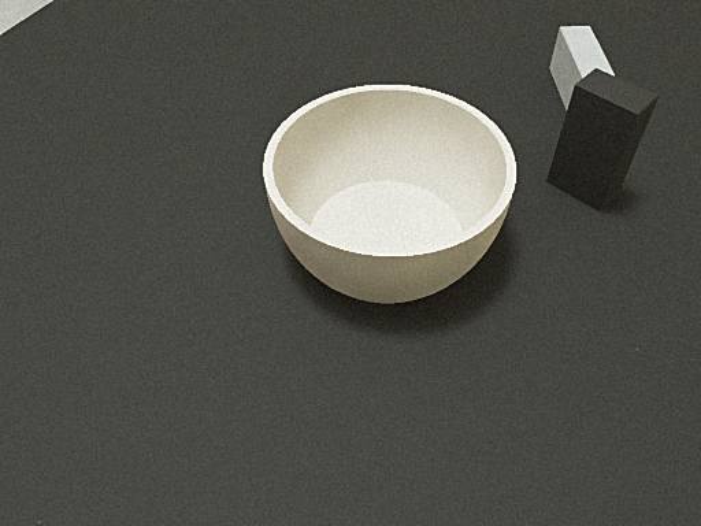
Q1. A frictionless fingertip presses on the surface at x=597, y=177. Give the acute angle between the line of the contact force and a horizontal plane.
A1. 0°.

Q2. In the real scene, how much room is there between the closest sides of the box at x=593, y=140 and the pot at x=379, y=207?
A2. 4.5 centimetres.

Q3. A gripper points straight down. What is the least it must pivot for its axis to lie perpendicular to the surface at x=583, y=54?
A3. 0°.

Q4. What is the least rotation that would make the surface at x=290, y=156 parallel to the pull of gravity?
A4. 7°.

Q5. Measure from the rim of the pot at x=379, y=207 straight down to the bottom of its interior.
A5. 5.6 centimetres.

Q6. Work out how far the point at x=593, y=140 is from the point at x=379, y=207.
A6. 12.3 centimetres.

